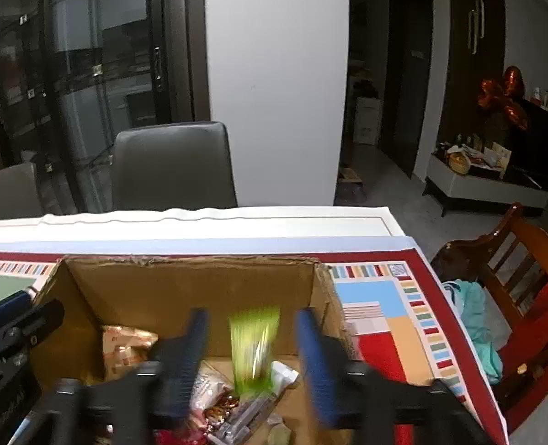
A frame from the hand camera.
- Tell me how far it is between the point at x=387, y=225 and the point at x=120, y=313. Give it in metres.
= 0.490
- Roughly how far is the point at x=345, y=222 from the point at x=231, y=263 in the actual scene in metres?
= 0.372
- What's the 3D distance the point at x=262, y=20 to the point at x=165, y=246 in metres?
= 1.018
- camera to the point at x=387, y=225 longer than camera to the point at x=258, y=260? Return a boolean.
= True
- Which object, the point at x=345, y=222 or the point at x=262, y=20, has more distance to the camera?
= point at x=262, y=20
- Checking: how far is the point at x=120, y=313 from my camera right now in metres?
= 0.241
- what depth is the point at x=231, y=263 at
Give it in metres.
= 0.217
- Determine whether the point at x=165, y=246 is positioned at a distance of less than 0.2 metres from the camera. Return a boolean.
= False
